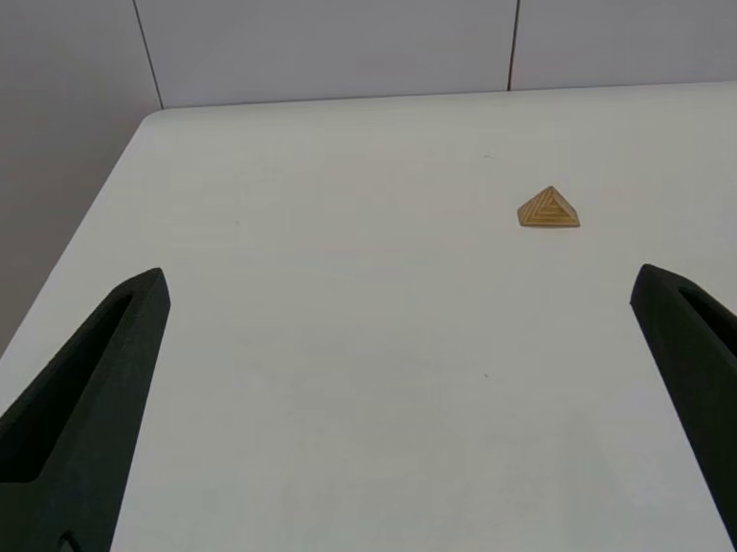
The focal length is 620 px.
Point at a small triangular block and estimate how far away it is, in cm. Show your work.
Position in the image: (544, 211)
Opposite edges: (521, 206), (571, 206)
Apparent span = 571 - 521 = 50 px
Physical span: about 4.0 cm
Distance from the camera = focal length * physical span / apparent span = 620 * 4.0 / 50 = 49.6 cm
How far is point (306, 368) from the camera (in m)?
0.392
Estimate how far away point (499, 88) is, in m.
0.699
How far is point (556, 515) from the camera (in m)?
0.310
